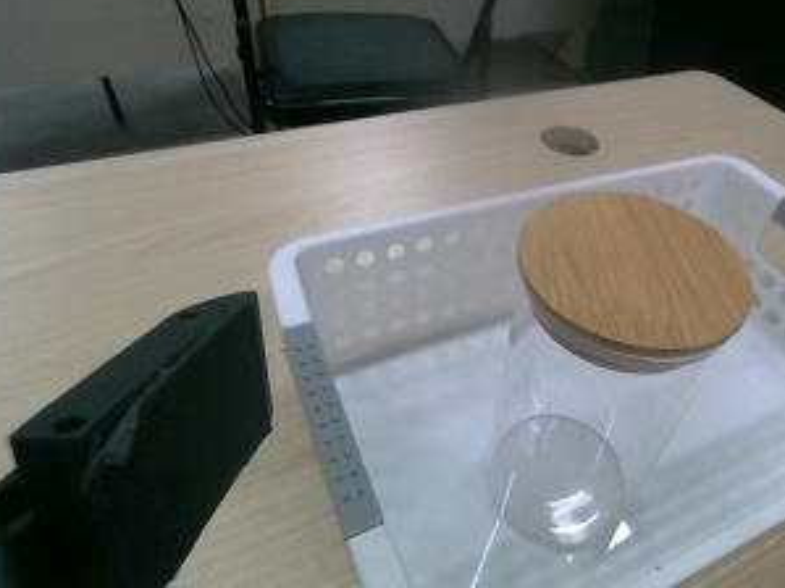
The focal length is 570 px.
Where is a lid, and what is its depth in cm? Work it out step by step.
Pixel: (636, 279)
Edges: (524, 229), (730, 332)
Size in the image = sqrt((730 - 524)^2 + (332 - 229)^2) = 230 px
Real size: about 6.3 cm
Distance from the camera = focal length * real size / size in the image = 570 * 6.3 / 230 = 15.6 cm
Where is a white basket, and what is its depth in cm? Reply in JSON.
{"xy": [392, 290], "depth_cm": 27.0}
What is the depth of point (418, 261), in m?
0.267
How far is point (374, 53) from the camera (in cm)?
112.2
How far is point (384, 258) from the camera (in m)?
0.256
